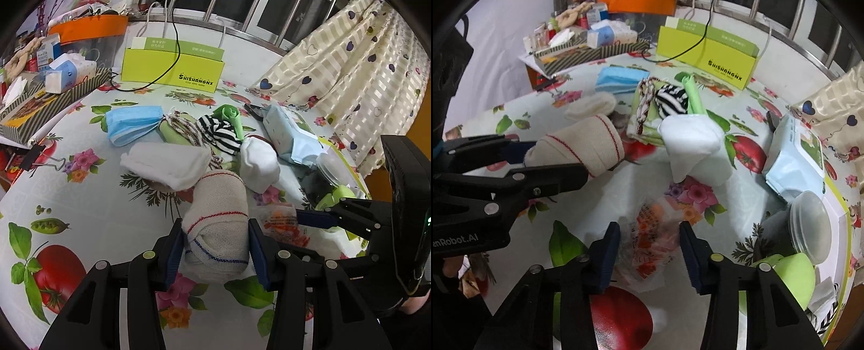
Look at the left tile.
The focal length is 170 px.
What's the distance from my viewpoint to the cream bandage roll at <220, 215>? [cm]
The cream bandage roll at <220, 215> sits about 10.0 cm away.
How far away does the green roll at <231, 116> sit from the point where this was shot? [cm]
The camera is 18.6 cm from the green roll at <231, 116>.
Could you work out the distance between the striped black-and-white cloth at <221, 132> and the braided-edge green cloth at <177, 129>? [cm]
I get 5.5 cm.
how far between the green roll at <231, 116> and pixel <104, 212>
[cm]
It comes to 17.4 cm.
